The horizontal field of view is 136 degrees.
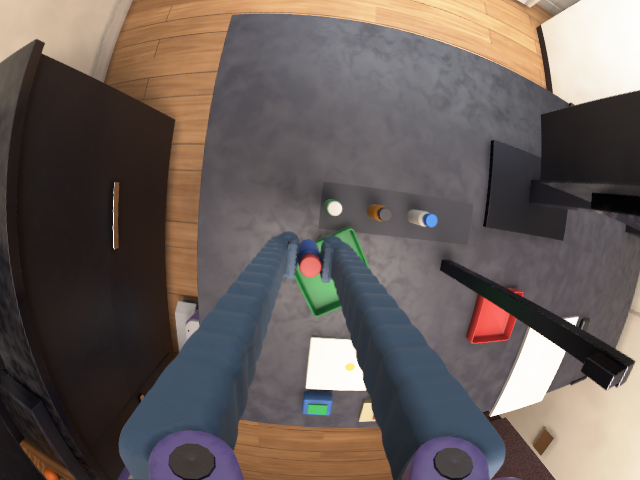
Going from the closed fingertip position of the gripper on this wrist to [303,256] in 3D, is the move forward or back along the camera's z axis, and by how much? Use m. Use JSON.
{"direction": "back", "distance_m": 0.030}

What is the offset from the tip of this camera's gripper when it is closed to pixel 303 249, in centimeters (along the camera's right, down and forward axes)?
(-0.6, -0.8, -1.1)

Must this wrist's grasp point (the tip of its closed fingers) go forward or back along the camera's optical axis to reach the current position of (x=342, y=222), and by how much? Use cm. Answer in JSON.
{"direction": "forward", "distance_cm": 19.0}

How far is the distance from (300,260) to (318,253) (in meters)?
0.027

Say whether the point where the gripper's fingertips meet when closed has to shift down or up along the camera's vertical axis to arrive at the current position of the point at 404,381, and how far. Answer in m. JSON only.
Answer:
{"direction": "down", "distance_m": 0.029}

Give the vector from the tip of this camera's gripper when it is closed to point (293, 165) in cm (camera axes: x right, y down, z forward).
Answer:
(-3.6, -15.2, 17.0)

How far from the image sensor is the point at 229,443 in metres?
0.062

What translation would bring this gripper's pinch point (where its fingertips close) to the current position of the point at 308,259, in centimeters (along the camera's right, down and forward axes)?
(0.1, 0.1, -4.0)

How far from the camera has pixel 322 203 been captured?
1.592ft

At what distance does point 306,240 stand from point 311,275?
3.07 inches

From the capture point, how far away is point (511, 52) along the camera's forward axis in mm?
1117

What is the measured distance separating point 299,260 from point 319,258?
2.3cm

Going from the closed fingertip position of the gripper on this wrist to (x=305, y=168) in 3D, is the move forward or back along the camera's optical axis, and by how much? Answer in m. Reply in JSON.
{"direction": "forward", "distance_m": 0.171}

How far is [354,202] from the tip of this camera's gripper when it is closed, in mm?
218

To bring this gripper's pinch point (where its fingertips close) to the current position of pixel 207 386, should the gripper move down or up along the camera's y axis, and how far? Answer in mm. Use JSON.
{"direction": "down", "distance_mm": 23}

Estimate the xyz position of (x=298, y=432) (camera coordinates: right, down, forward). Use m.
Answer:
(-0.143, 1.283, 1.476)

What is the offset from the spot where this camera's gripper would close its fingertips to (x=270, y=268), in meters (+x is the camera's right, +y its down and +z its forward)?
(-0.022, 0.002, -0.120)

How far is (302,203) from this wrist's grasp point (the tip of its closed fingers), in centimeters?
20.1

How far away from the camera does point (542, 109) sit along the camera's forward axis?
1.522ft

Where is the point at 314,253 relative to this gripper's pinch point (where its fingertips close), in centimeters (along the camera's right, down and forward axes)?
(0.6, -0.4, -1.8)
